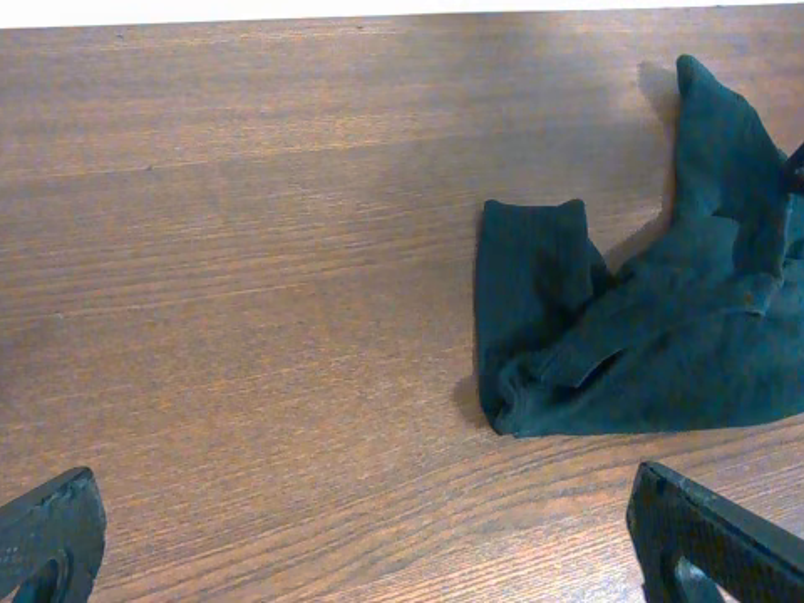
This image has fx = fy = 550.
(1) Where is the garment near [739, 327] left-right relative to the gripper fingers, and how far? Round it. Use a full sentence.
Solution: To be in line with the garment near [739, 327], the fingertips should slide 0.24 metres to the right.
(2) Please estimate how far the garment near [739, 327] lies ahead of the gripper tips along its pointing axis. Round it. Use a full sentence.
Solution: Depth-wise, along the approach, the garment near [739, 327] lies in front of the fingers by 0.24 metres.
